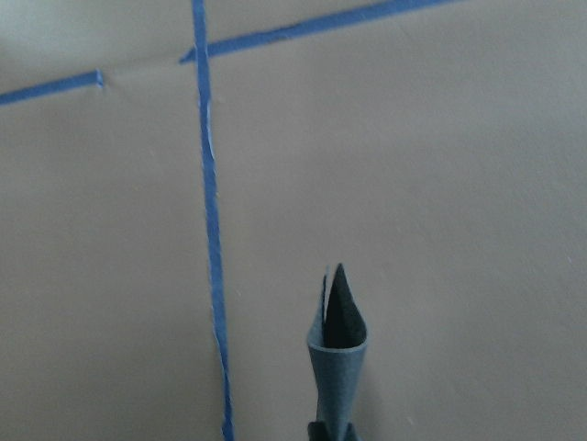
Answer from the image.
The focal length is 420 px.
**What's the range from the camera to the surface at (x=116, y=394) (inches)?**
I'd estimate 12.6 in.

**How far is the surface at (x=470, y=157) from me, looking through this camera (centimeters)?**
Around 24.7 cm.

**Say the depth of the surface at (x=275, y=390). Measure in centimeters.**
Looks like 28.3 cm.

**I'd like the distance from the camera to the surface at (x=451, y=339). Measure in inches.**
I'd estimate 9.8 in.

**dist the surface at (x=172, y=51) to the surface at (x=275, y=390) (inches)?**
That's roughly 9.8 in.

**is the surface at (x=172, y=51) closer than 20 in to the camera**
Yes

